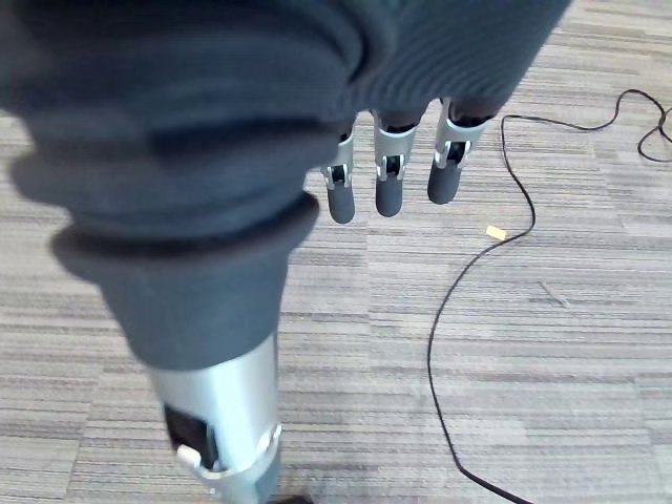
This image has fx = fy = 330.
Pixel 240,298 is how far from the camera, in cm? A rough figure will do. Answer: Somewhere near 11 cm.
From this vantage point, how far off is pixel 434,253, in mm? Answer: Looks like 654 mm.
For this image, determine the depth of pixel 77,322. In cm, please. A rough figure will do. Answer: Around 57 cm.
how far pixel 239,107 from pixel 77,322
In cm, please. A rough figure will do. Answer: Somewhere around 65 cm.
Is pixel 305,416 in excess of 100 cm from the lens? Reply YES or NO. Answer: NO
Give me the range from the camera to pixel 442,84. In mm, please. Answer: That's 78 mm.
